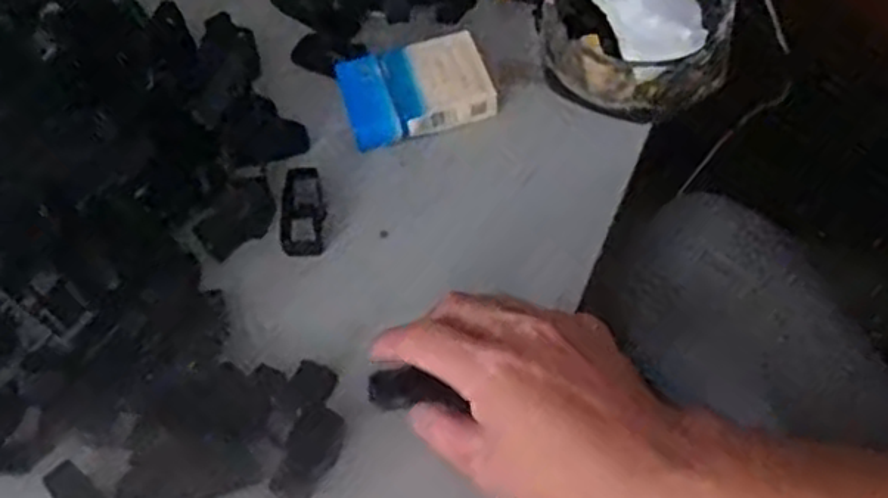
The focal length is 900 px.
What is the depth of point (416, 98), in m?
0.553
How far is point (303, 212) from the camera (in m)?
0.517
